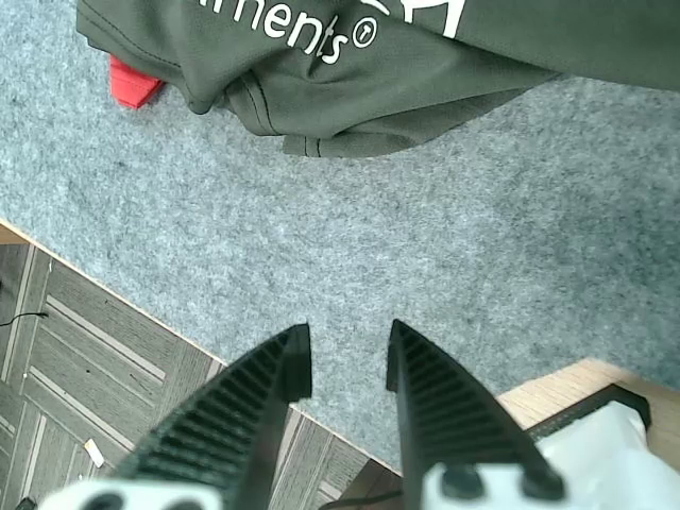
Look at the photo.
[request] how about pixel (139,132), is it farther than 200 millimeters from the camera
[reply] yes
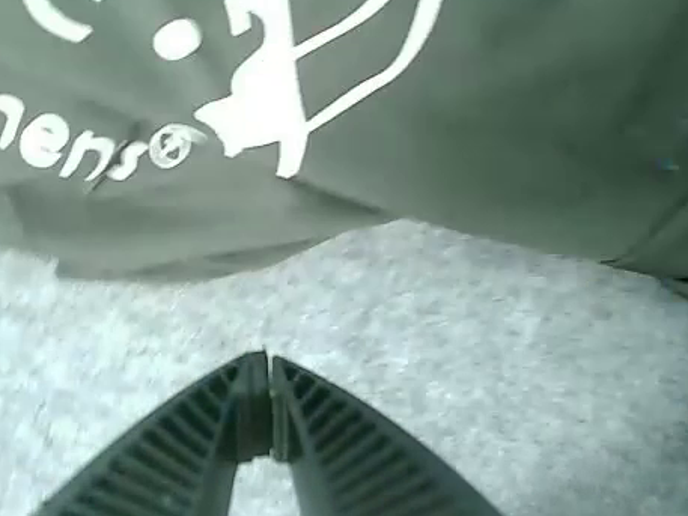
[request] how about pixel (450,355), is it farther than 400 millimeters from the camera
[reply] no
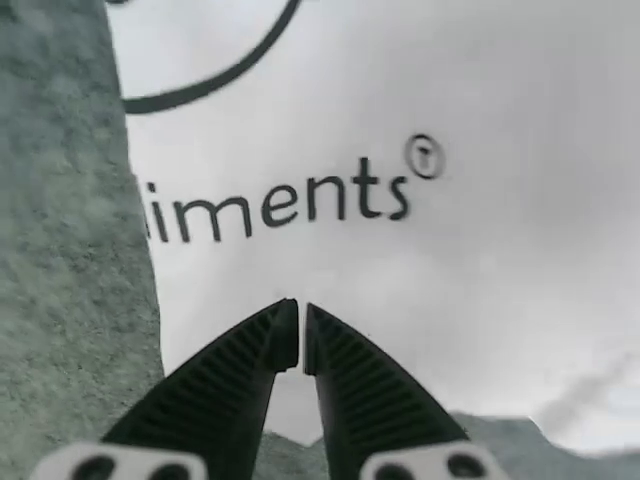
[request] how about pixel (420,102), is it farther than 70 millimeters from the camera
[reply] yes
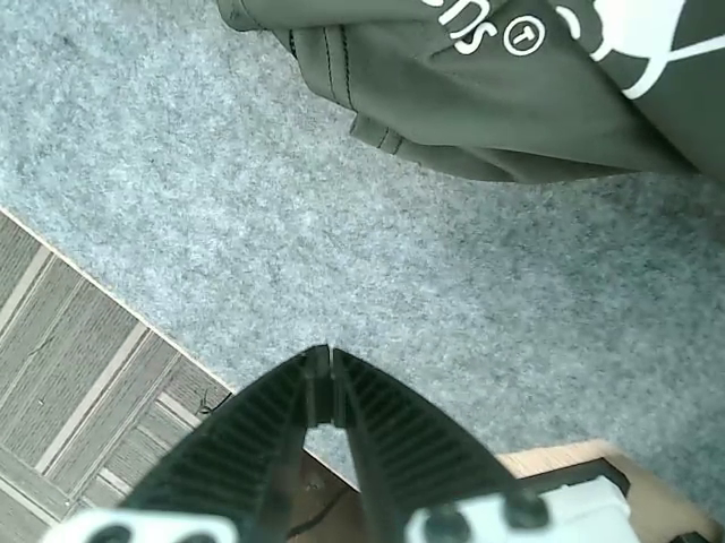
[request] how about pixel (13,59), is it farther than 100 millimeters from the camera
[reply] yes
